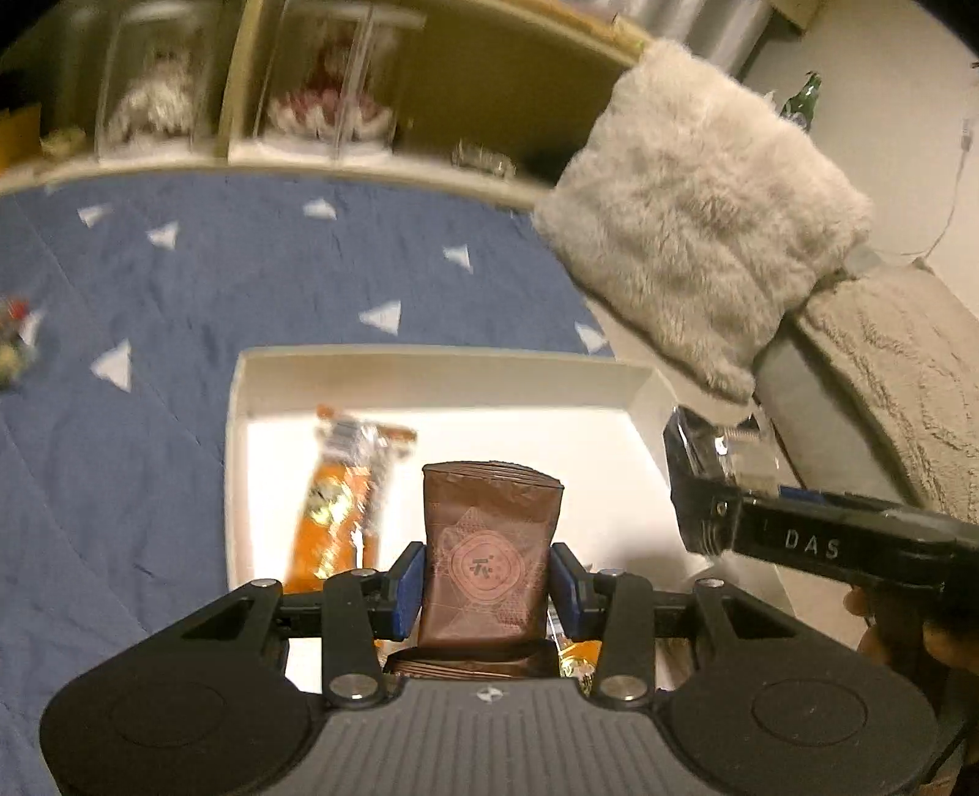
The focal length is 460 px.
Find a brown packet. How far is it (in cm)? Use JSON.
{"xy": [491, 515], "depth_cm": 14.0}
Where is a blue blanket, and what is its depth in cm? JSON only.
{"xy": [151, 277], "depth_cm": 27.6}
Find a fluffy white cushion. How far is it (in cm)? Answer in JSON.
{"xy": [698, 211], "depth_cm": 41.2}
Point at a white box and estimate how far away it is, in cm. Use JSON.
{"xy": [586, 421], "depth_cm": 37.5}
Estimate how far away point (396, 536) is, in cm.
25.4
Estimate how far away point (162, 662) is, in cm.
5.5
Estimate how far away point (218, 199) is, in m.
0.36
